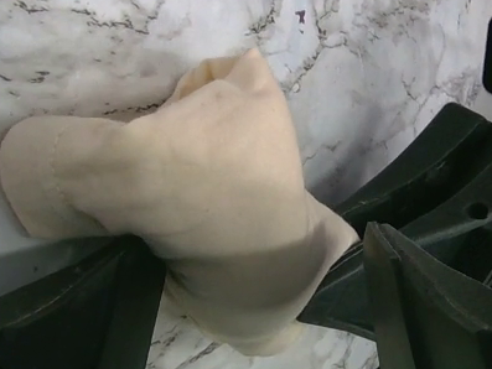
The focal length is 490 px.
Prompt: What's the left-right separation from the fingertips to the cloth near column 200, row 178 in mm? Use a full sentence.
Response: To line the gripper up with the cloth, it needs to move 13 mm left.

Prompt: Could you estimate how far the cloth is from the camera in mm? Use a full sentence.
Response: The camera's distance to the cloth comes out to 118 mm.

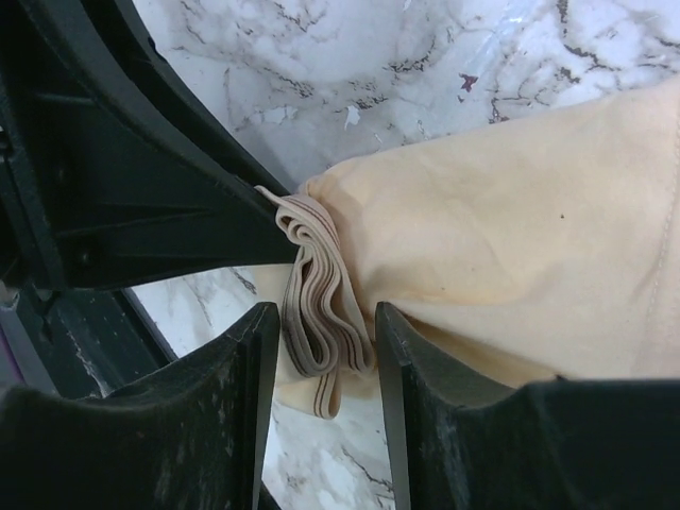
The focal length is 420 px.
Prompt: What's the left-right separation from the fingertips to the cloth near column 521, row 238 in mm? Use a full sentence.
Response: To line the gripper up with the cloth, it needs to move 60 mm right.

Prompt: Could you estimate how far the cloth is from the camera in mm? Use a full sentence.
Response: The camera's distance to the cloth comes out to 127 mm.

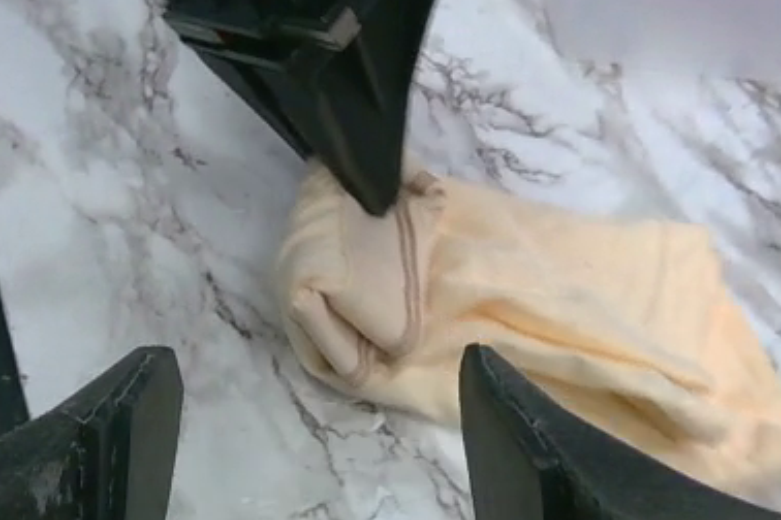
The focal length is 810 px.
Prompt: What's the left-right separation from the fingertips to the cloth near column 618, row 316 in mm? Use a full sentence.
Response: To line the gripper up with the cloth near column 618, row 316, it needs to move 96 mm right.

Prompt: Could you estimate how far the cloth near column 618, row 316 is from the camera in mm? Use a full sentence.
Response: The camera's distance to the cloth near column 618, row 316 comes out to 272 mm.

